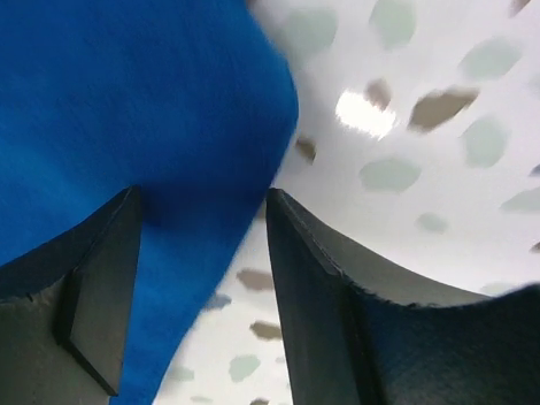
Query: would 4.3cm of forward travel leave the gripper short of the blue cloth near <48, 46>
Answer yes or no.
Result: no
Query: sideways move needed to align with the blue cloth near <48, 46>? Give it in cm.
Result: 4.7 left
